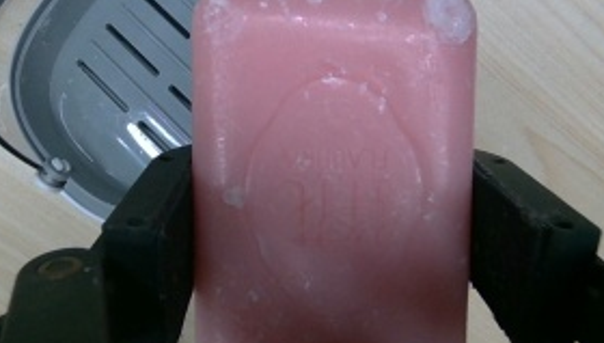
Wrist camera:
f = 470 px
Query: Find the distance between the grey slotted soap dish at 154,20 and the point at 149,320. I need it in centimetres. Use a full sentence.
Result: The distance of the grey slotted soap dish at 154,20 from the point at 149,320 is about 11.0 centimetres.
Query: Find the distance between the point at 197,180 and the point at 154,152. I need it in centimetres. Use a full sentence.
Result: The distance of the point at 197,180 from the point at 154,152 is about 8.3 centimetres.
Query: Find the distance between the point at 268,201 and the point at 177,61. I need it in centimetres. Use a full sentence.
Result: The distance of the point at 268,201 from the point at 177,61 is about 9.0 centimetres.
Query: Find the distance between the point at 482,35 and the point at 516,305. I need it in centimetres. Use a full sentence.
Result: The distance of the point at 482,35 from the point at 516,305 is about 14.7 centimetres.
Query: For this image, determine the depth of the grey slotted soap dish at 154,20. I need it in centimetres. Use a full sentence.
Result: The grey slotted soap dish at 154,20 lies at roughly 15.1 centimetres from the camera.
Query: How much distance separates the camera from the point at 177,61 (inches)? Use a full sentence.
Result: The range from the camera to the point at 177,61 is 6.0 inches.
